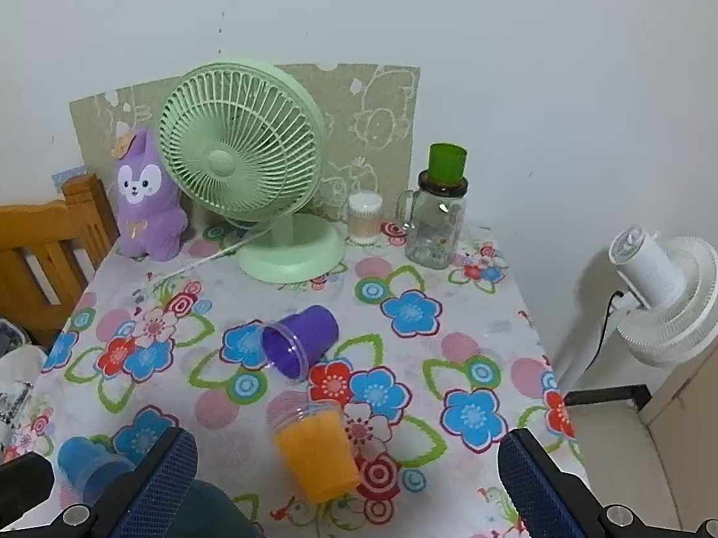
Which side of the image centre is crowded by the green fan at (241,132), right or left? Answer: left
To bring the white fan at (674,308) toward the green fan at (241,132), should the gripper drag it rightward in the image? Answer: no
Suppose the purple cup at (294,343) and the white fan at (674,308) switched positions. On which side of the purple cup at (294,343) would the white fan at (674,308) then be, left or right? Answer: left
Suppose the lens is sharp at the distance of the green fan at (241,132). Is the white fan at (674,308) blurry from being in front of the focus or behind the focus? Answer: behind the focus
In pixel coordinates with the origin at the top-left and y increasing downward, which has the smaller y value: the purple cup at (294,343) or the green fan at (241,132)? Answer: the green fan
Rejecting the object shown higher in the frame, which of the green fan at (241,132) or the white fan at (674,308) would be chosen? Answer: the white fan
